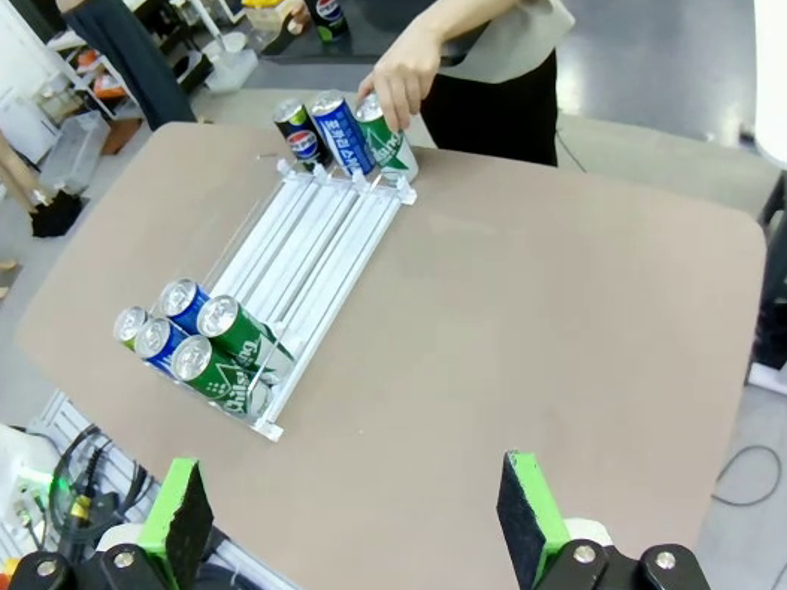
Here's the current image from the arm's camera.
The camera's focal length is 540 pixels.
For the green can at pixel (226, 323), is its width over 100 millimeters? no
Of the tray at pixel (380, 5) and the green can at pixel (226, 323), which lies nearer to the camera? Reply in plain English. The green can is the nearer one.
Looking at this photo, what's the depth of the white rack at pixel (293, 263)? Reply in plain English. Its depth is about 756 millimeters.
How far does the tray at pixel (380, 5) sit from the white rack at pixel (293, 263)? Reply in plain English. Somewhere around 421 millimeters.
